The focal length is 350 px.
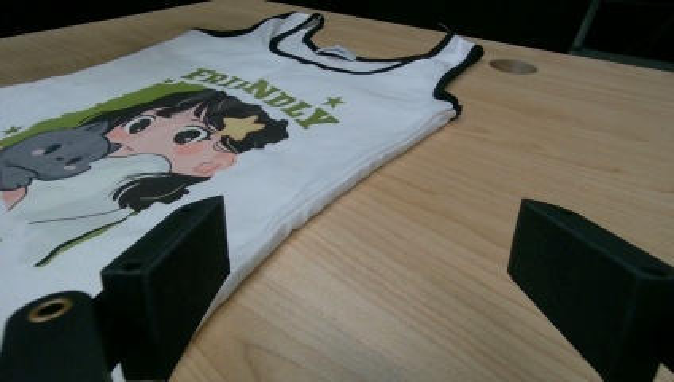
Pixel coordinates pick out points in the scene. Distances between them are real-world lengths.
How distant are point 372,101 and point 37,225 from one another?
23.6cm

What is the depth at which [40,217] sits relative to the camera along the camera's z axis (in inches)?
7.12

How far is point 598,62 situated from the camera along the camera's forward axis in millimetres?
389

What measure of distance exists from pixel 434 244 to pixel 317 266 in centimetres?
5.9

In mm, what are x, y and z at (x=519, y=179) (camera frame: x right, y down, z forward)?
(113, -7, 213)

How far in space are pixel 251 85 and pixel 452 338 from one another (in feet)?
0.884

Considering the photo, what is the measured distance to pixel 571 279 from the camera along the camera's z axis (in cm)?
6.9

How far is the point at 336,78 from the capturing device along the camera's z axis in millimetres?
330

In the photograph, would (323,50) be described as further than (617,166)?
Yes

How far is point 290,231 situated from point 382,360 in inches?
2.95

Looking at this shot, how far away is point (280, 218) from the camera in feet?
0.579

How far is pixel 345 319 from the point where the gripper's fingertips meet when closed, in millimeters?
53

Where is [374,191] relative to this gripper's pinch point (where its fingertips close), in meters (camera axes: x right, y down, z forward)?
(0.013, -0.006, 0.090)

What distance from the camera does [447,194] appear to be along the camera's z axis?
201mm

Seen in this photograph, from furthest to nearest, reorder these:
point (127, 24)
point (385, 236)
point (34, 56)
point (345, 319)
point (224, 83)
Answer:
point (127, 24) → point (34, 56) → point (224, 83) → point (385, 236) → point (345, 319)

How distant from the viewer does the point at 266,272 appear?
0.156 meters

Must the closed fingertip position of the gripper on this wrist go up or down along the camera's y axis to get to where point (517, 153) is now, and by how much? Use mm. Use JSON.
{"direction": "up", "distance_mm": 32}

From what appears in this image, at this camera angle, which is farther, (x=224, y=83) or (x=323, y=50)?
(x=323, y=50)

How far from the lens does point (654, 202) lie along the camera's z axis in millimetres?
196

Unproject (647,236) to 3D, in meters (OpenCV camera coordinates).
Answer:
(0.159, 0.023, 0.175)

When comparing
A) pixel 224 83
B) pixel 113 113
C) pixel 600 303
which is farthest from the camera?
pixel 224 83

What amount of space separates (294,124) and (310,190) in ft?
0.276

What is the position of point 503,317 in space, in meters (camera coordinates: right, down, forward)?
(0.068, 0.052, 0.139)

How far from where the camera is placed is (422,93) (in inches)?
12.01

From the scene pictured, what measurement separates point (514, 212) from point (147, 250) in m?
0.182

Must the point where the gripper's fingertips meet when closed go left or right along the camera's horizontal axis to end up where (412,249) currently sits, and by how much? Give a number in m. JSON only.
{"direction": "right", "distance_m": 0.028}

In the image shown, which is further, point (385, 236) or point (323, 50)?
point (323, 50)
